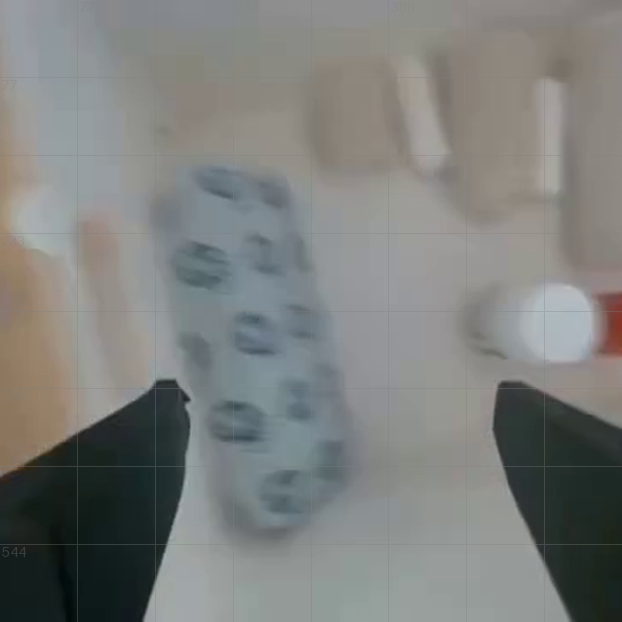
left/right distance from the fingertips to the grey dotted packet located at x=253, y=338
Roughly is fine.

3 centimeters to the left

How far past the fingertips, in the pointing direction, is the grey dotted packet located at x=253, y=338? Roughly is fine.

16 centimeters

